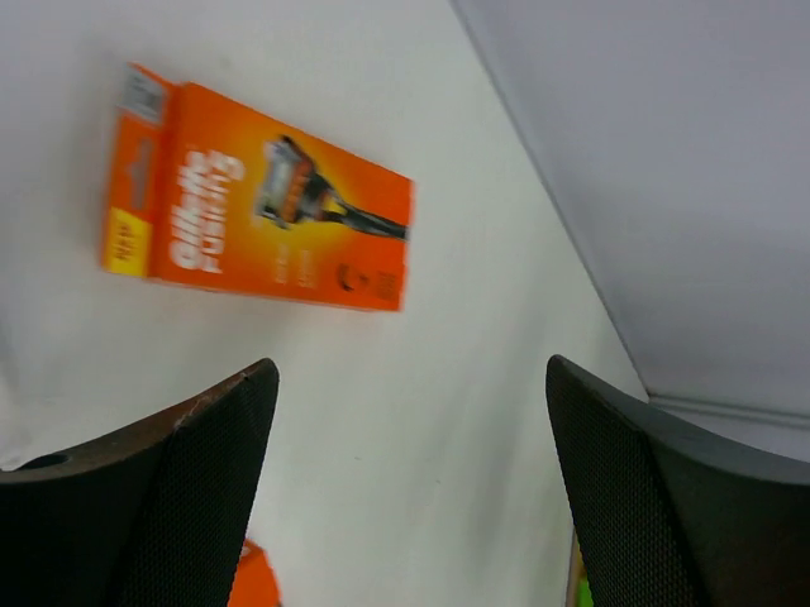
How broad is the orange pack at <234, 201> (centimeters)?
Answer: The orange pack at <234, 201> is approximately 10.1 centimeters in width.
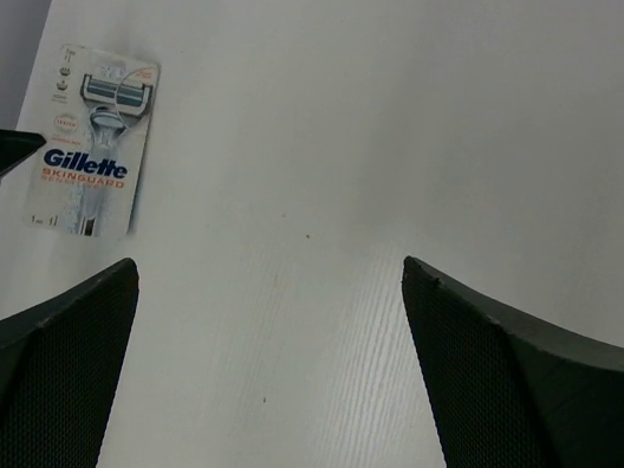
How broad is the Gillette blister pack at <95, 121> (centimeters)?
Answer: The Gillette blister pack at <95, 121> is approximately 10.4 centimeters in width.
